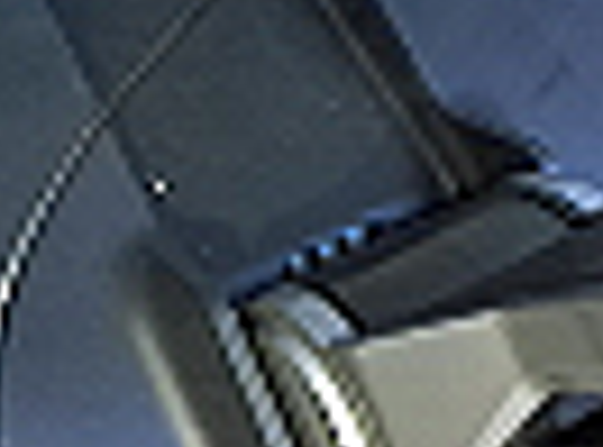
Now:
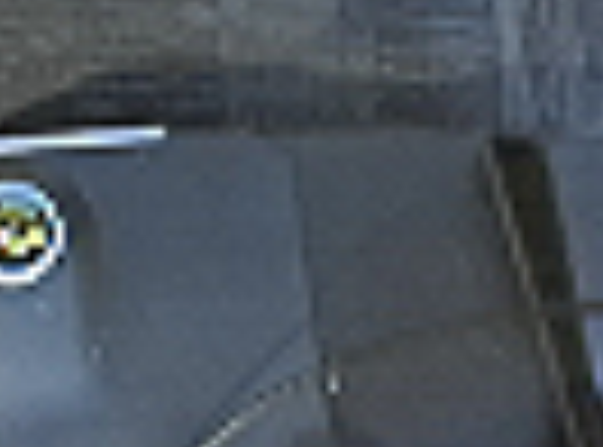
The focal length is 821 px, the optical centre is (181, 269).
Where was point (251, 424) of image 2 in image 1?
[68, 244]
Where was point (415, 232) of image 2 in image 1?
[206, 12]
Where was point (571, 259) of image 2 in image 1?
out of view
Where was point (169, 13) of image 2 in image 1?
out of view
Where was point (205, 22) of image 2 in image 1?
out of view
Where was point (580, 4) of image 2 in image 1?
out of view
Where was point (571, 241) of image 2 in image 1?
out of view
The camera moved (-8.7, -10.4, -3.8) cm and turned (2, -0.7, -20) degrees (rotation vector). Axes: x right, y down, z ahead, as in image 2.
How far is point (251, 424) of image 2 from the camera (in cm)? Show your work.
Match in image 1: (68, 244)
Lens distortion: small
Corrected for the turn = (68, 244) rotated by (-2, 0.7, 20) degrees = (89, 237)
Parallax in y = 237 - 424 = -187 px
Pixels from centre = 237 - 269 = -32 px
Depth = (focal length * move down - pixels from centre * move ahead) / parallax = (821 * (-10.4) - (-32) * (-3.8)) / (-187) = (-8538.4 - 121.6) / (-187) = -8660 / (-187) = 46.3 cm
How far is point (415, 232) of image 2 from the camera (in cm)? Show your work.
Match in image 1: (206, 12)
Lens distortion: small
Corrected for the turn = (206, 12) rotated by (-2, 0.7, 20) degrees = (296, 68)
Parallax in y = 68 - 232 = -164 px
Pixels from centre = 68 - 269 = -201 px
Depth = (focal length * move down - pixels from centre * move ahead) / parallax = (821 * (-10.4) - (-201) * (-3.8)) / (-164) = (-8538.4 - 763.8) / (-164) = -9302.2 / (-164) = 56.7 cm
